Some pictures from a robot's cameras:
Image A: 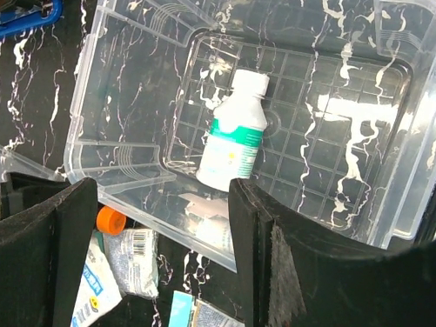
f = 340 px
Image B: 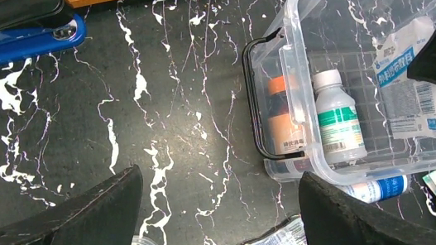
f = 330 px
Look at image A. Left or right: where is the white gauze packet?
left

